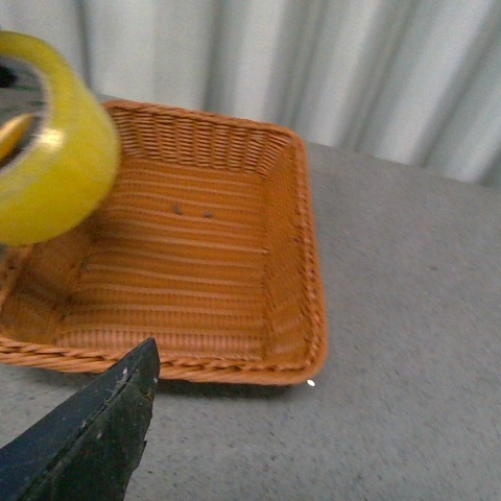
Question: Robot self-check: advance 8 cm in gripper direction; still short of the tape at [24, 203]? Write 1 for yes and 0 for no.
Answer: 1

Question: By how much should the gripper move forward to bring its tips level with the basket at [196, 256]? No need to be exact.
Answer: Roughly 28 cm

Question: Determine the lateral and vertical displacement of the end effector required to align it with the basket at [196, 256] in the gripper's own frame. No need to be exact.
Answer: 10 cm to the left, 14 cm down

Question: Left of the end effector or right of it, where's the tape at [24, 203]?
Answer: Left

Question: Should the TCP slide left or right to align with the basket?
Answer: Left

